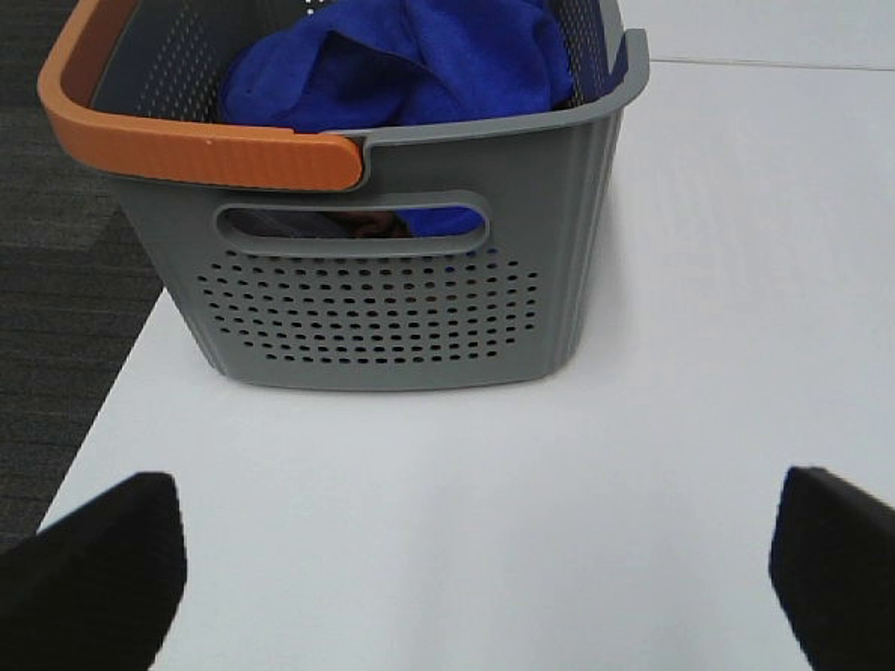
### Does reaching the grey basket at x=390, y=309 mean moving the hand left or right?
left

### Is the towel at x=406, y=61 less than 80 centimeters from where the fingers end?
yes

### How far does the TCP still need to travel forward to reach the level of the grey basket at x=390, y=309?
approximately 25.7 centimeters

